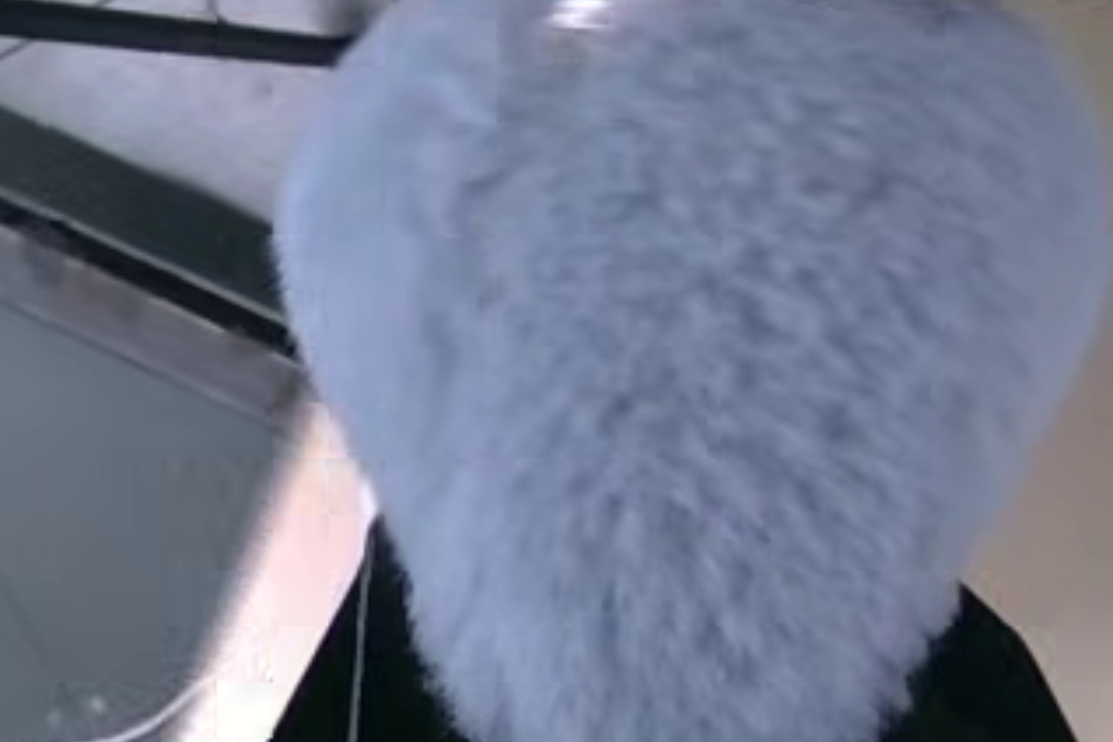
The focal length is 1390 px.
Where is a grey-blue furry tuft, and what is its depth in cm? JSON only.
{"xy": [694, 306], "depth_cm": 6.2}
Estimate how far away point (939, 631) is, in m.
0.064
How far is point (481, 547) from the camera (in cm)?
6.4
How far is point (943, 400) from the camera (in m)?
0.063
